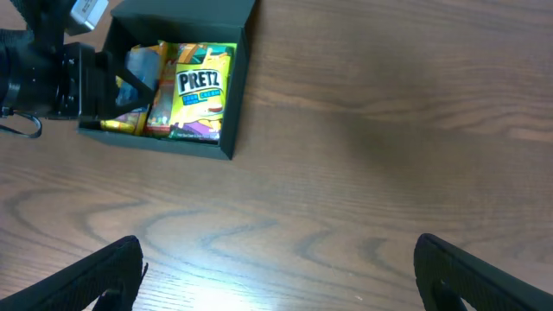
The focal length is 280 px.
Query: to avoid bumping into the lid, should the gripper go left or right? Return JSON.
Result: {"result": "right"}
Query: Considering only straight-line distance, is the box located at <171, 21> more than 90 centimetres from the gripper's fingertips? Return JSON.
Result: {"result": false}
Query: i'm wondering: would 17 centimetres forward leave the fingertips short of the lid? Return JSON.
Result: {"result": true}
